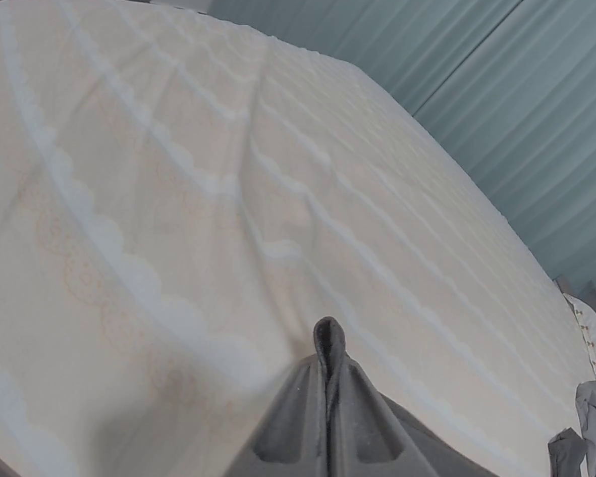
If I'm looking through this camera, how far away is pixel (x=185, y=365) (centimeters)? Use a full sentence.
Relative to the camera, pixel (x=185, y=365) sits at a depth of 10.6 centimeters.
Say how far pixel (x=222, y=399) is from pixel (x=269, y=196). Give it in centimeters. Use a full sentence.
The real-world distance between pixel (x=222, y=399) and pixel (x=269, y=196) is approximately 13.8 centimeters.
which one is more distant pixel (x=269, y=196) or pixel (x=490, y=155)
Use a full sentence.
Seen from the camera, of pixel (x=269, y=196) and pixel (x=490, y=155) the further one is pixel (x=490, y=155).
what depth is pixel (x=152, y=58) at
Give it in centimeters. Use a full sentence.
Relative to the camera, pixel (x=152, y=58) sits at a depth of 22.1 centimeters.
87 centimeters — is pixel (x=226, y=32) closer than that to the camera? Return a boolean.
True
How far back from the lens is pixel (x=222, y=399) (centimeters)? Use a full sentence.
As far as I can tell, pixel (x=222, y=399) is 10.5 centimeters from the camera.
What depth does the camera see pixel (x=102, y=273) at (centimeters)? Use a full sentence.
From where the picture was taken, pixel (x=102, y=273) is about 10.7 centimeters away.
